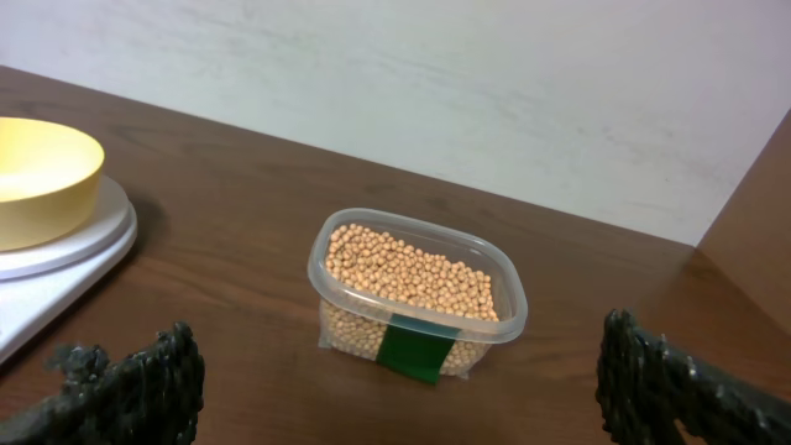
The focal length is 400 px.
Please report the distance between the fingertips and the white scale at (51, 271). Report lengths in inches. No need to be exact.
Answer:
11
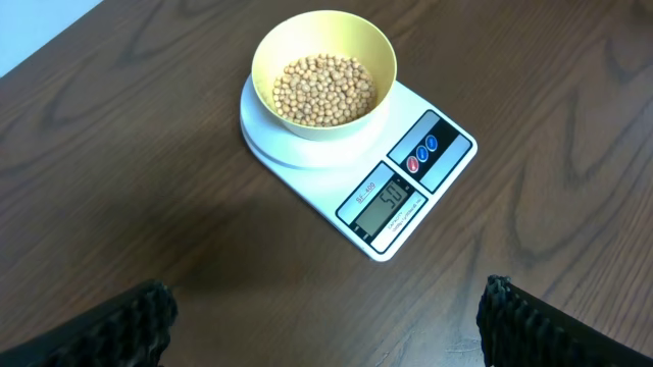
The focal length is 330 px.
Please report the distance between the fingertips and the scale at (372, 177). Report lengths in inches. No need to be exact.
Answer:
8
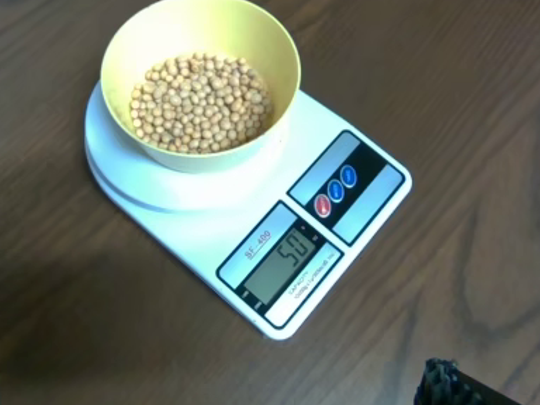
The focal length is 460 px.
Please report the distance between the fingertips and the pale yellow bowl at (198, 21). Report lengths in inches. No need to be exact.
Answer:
11
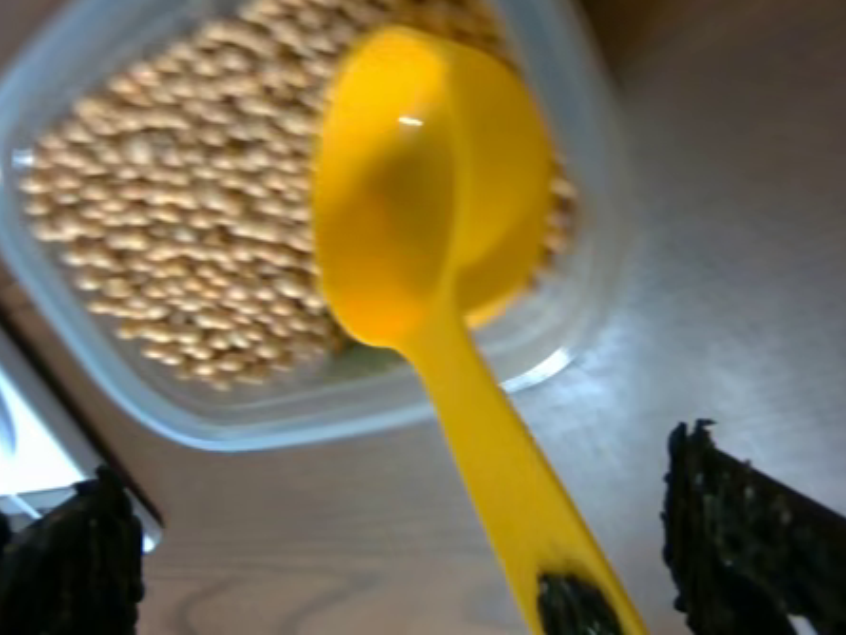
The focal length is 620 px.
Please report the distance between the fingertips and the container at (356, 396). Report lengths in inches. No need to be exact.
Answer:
3
